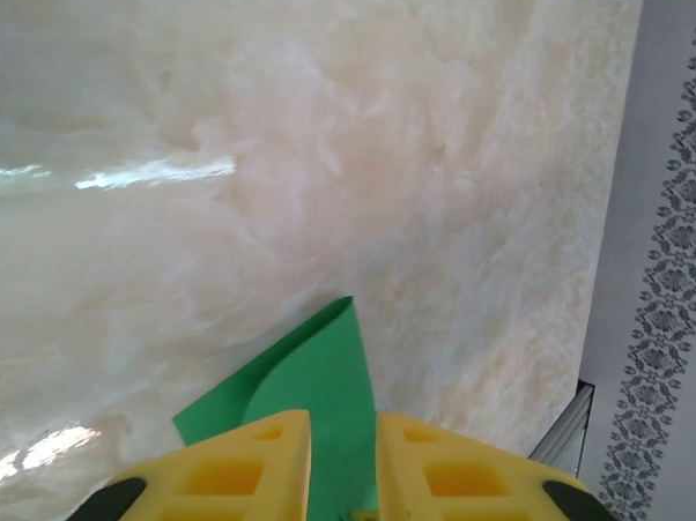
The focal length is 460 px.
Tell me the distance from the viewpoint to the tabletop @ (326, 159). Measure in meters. Around 0.192 meters.
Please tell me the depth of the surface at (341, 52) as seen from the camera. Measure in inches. Around 7.3 inches.
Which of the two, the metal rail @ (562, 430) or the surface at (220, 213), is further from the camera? The metal rail @ (562, 430).
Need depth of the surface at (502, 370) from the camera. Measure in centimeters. Around 40.1 centimeters.
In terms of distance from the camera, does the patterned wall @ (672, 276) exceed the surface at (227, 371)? Yes.
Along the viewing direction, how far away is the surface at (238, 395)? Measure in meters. Around 0.183 meters.
